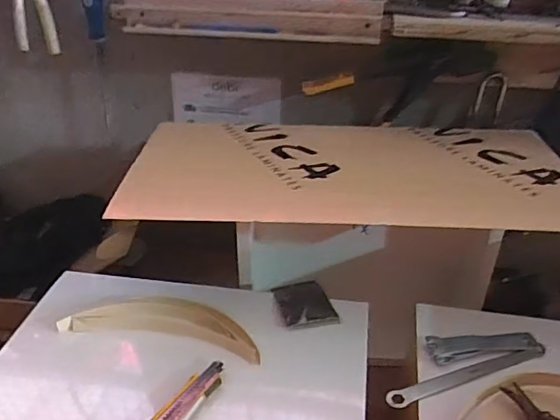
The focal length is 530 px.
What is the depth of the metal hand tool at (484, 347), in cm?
65.2
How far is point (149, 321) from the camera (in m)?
0.67
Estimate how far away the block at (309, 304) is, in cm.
72.7
